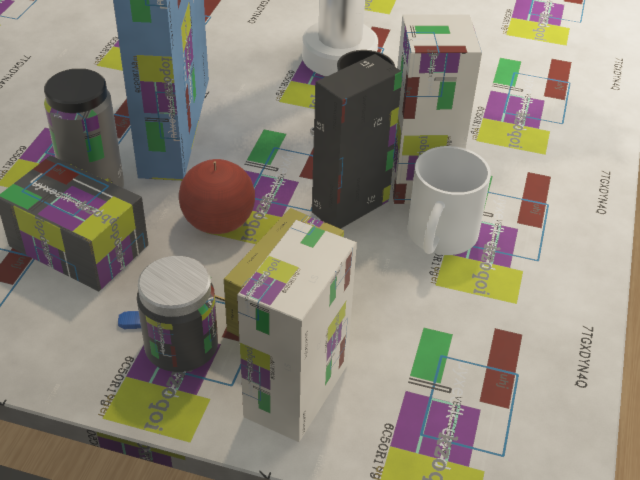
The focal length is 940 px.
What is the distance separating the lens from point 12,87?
4.008ft

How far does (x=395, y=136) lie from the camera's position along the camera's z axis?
1015 millimetres

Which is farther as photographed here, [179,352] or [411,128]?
[411,128]

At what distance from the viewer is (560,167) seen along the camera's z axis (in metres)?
1.14

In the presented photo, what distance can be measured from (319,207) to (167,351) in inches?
10.42

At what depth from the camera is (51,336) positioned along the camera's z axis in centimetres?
92.5

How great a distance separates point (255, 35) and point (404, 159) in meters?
0.40

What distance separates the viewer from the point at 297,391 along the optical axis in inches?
31.22

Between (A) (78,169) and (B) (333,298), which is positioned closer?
(B) (333,298)

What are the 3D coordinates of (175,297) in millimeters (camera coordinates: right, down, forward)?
(-129, 51, 838)

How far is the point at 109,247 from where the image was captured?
0.95 metres

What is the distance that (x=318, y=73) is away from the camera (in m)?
1.26

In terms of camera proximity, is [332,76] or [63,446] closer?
[332,76]

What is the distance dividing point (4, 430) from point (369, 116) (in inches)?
50.22

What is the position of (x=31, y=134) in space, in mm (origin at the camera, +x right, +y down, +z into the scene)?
(-354, -129, 1152)

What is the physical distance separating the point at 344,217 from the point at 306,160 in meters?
0.12

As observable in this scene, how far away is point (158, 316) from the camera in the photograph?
84.3 cm
